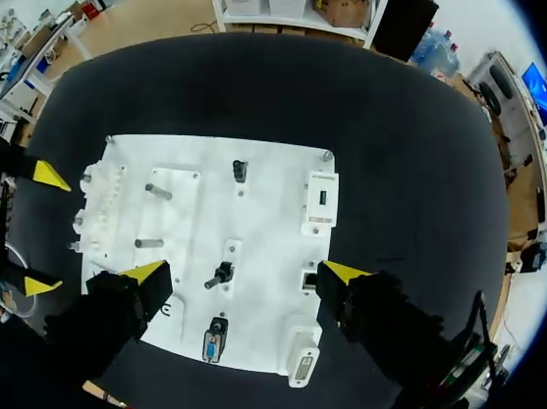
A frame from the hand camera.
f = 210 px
(1) Pick the nearer of the connector located at (214, 340) and the socket block located at (321, 197).
Solution: The connector
(2) In this picture, how far from the camera is the spot at pixel (203, 311), in centimetres?
Solution: 18.3 cm
(3) what is distance of the small upright fitting located at (220, 277) to the camera
Answer in centimetres.
Solution: 15.3 cm
